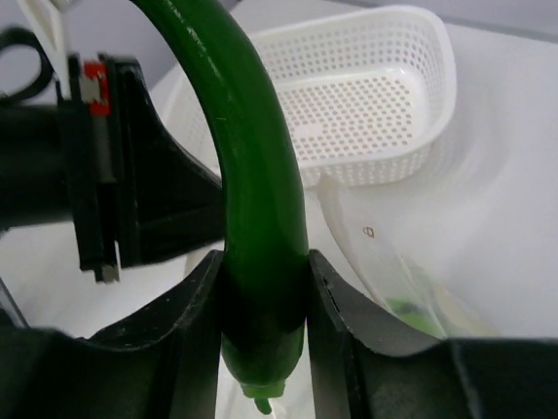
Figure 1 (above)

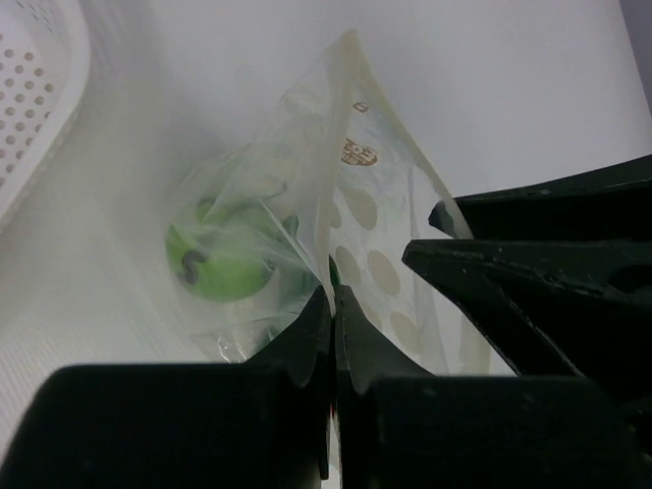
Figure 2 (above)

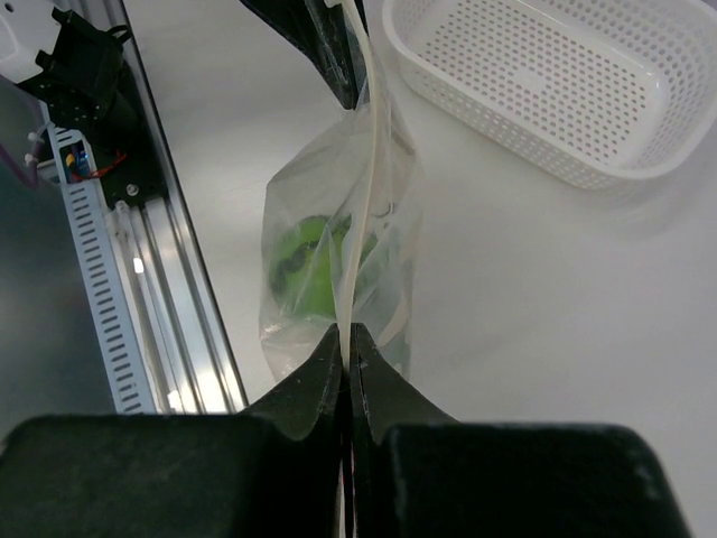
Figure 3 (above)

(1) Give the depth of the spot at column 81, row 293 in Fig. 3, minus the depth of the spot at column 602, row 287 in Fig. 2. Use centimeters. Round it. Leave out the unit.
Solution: 39
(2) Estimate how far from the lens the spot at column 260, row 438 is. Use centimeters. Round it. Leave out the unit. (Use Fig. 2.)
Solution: 4
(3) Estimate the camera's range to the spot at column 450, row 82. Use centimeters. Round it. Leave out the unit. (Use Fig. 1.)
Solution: 39
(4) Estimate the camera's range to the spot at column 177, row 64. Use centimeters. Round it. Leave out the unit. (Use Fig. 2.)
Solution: 33
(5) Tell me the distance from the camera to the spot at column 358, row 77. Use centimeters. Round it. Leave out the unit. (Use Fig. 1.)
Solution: 55
